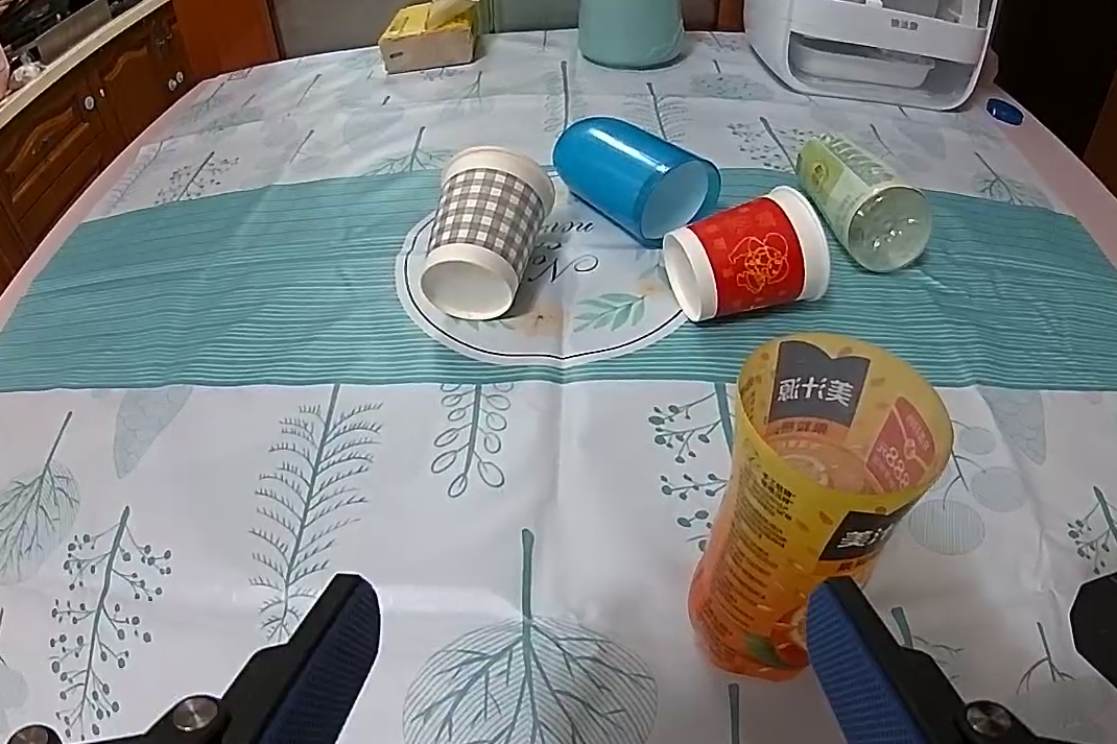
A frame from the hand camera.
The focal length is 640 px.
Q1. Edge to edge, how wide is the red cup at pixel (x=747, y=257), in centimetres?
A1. 5.6 centimetres

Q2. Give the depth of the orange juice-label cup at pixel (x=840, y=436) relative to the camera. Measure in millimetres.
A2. 199 millimetres

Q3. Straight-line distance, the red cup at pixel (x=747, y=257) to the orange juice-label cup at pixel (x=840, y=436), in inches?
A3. 6.1 inches

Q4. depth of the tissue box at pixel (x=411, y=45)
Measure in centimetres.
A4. 59.8 centimetres

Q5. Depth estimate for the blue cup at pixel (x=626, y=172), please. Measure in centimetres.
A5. 37.5 centimetres

